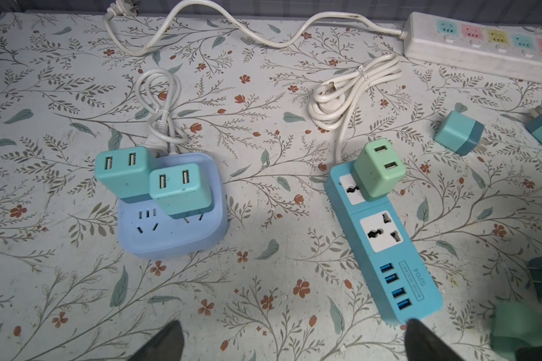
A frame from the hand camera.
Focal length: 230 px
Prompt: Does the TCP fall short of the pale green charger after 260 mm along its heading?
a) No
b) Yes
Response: a) No

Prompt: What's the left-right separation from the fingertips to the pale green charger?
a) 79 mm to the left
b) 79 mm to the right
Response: b) 79 mm to the right

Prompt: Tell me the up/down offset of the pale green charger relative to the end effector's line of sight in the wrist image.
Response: 18 mm up.

